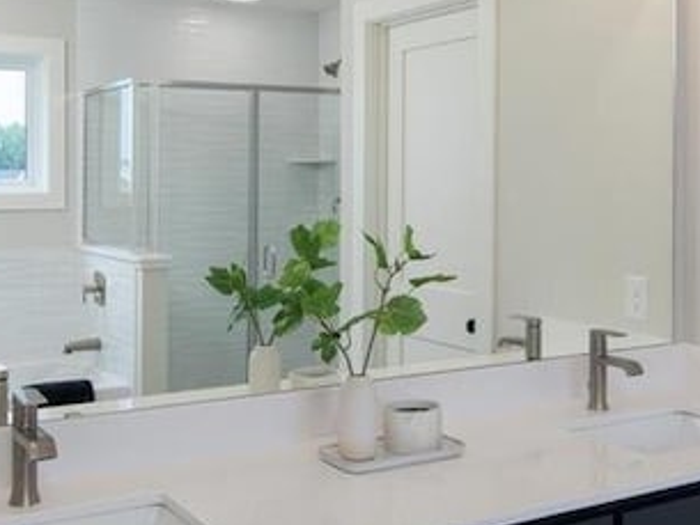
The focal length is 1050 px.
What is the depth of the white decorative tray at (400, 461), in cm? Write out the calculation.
Opposite edges: (319, 460), (463, 451)
Physical span ≈ 26.5 cm
Span in pixels = √((463 - 319)² + (460 - 451)²) = 144 px
Depth = focal length × physical span / span in pixels = 1050 × 26.5 / 144 = 193.2 cm
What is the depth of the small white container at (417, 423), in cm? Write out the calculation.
Opposite edges: (384, 427), (442, 427)
Physical span ≈ 10.9 cm
Span in pixels = 442 - 384 = 58 px
Depth = focal length × physical span / span in pixels = 1050 × 10.9 / 58 = 197.3 cm
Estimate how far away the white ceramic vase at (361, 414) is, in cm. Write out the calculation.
Opposite edges: (359, 376), (358, 462)
Physical span ≈ 15.6 cm
Span in pixels = √((359 - 358)² + (462 - 376)²) = 86 px
Depth = focal length × physical span / span in pixels = 1050 × 15.6 / 86 = 190.5 cm
